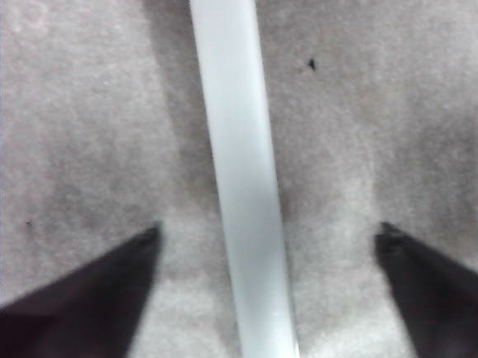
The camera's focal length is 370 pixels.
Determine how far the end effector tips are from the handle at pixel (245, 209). 0.020 metres
